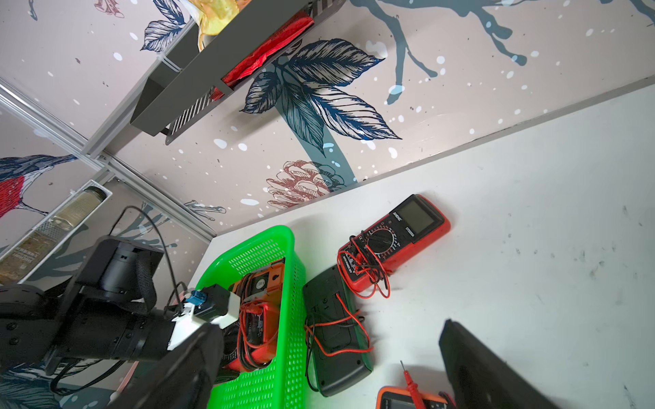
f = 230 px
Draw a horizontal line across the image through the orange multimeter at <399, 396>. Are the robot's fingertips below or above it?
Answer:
In the image, the robot's fingertips are above the orange multimeter at <399, 396>.
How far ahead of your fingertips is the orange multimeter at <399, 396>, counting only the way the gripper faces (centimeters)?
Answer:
Estimated 7.3 cm.
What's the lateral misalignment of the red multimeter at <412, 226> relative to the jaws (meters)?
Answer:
My estimate is 0.137 m right.
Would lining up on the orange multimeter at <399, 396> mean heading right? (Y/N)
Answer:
Y
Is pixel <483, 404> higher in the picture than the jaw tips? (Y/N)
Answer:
N.
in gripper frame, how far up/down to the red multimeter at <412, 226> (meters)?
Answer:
Go 0.116 m down.
